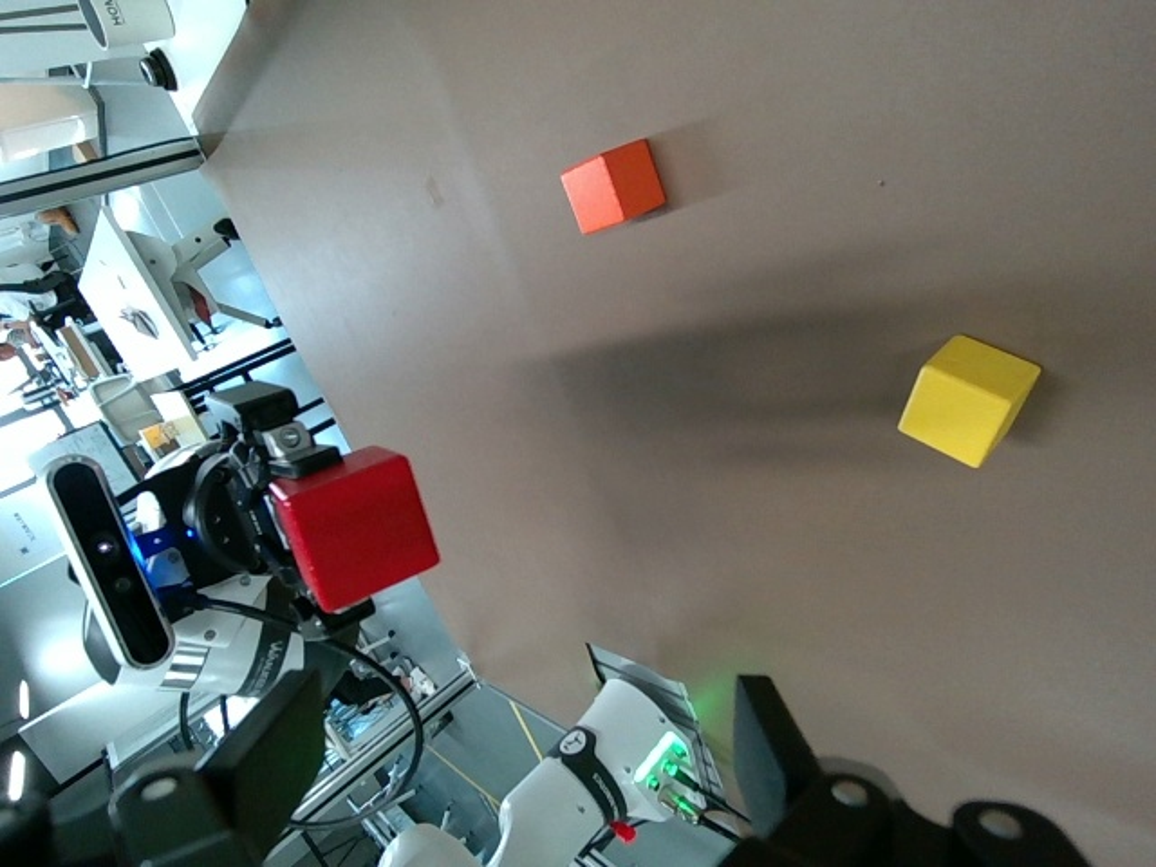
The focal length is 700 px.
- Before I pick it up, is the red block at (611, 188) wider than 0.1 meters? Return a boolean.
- false
